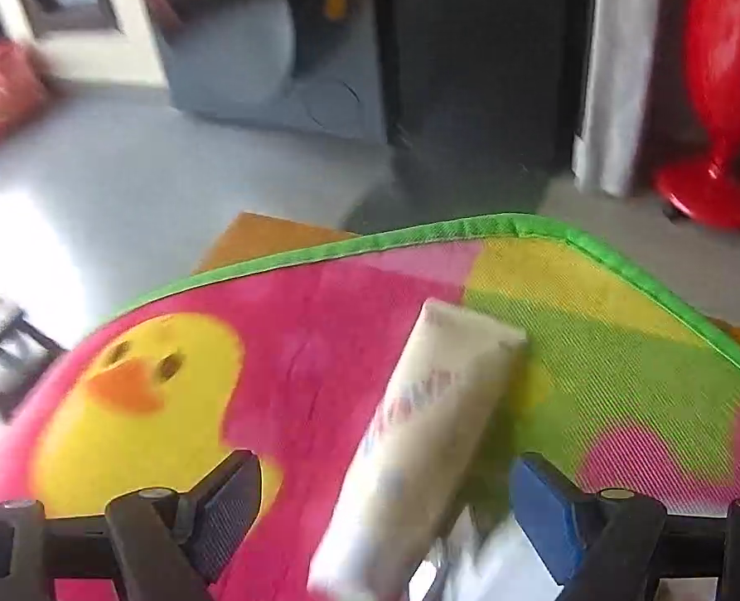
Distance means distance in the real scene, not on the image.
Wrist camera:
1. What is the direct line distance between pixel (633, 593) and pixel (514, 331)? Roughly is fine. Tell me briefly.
Looks like 191 millimeters.
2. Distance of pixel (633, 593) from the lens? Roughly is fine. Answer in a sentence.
It's roughly 64 millimeters from the lens.
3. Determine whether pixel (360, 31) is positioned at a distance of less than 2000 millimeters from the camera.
Yes
